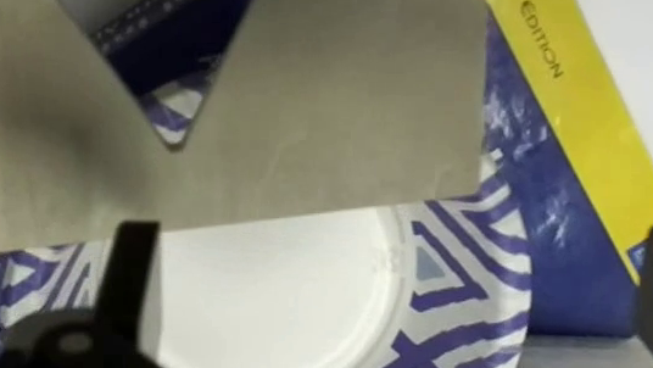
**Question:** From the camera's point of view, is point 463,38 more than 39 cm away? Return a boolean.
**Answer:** false

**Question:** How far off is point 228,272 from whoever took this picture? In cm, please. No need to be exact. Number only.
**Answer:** 28

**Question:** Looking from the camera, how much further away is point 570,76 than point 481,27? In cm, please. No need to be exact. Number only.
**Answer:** 11

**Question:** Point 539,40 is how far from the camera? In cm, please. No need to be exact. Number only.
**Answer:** 28

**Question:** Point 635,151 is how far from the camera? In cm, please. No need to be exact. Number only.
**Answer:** 30

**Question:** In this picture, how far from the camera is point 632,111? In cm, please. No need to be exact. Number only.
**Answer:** 35

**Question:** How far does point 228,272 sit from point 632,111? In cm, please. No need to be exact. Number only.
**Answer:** 17

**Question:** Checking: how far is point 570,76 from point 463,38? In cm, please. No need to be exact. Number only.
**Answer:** 12

